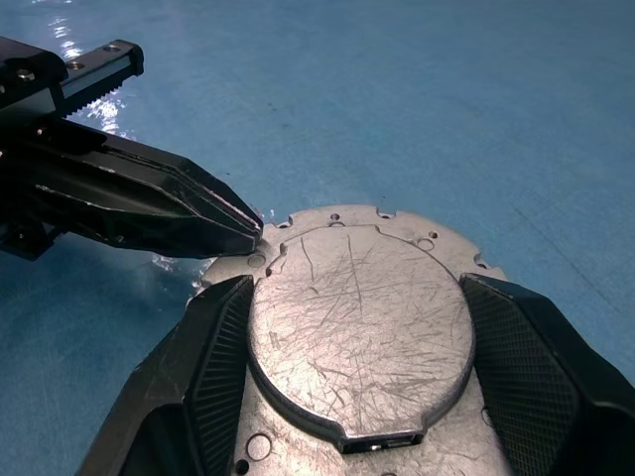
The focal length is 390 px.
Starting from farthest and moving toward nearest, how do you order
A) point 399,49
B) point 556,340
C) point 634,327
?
1. point 399,49
2. point 634,327
3. point 556,340

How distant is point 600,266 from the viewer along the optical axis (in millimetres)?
152

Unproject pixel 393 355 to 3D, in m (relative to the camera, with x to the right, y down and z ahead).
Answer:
(0.018, 0.025, 0.086)

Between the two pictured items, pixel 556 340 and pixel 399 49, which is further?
pixel 399 49

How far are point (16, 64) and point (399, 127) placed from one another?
17.0 centimetres

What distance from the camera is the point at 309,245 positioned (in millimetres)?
112

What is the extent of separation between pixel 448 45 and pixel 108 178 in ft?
0.839

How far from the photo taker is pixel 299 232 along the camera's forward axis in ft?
0.391

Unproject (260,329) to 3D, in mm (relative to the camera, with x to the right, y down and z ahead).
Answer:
(-12, 21, 91)

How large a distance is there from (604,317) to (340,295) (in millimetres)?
106

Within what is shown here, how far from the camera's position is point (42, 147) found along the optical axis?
108mm

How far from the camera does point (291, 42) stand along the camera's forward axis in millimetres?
285

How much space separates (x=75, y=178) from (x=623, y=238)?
0.663ft

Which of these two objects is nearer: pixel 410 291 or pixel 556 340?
pixel 556 340

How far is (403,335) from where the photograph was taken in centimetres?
8.9

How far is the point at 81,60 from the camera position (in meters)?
0.129

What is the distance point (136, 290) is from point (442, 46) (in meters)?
0.255

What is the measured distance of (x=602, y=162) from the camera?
0.191 meters

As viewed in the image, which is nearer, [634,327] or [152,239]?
[152,239]

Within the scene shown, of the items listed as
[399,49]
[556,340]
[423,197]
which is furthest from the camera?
[399,49]

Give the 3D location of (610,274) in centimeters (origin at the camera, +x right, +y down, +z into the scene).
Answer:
(11.6, 1.3, 15.0)

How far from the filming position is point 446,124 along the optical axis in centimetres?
21.5

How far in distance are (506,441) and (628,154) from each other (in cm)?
18.8
